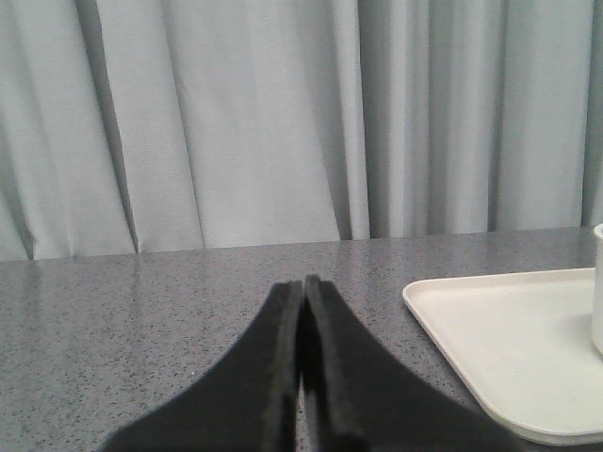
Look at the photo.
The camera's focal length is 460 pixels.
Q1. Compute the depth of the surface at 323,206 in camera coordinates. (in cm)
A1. 64.7

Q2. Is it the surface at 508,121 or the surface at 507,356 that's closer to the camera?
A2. surface at 507,356

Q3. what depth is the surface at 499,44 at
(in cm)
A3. 64.7

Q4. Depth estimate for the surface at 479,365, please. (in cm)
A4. 32.4

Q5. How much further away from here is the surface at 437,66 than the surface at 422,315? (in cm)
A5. 24.5

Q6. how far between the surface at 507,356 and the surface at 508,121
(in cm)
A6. 43.6

